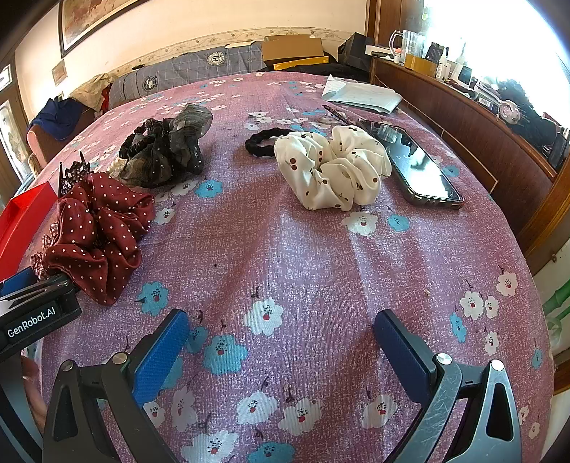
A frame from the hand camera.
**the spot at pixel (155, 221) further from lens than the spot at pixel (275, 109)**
No.

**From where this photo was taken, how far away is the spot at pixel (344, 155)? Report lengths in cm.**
16.8 cm.

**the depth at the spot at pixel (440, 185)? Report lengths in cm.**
17.9 cm.

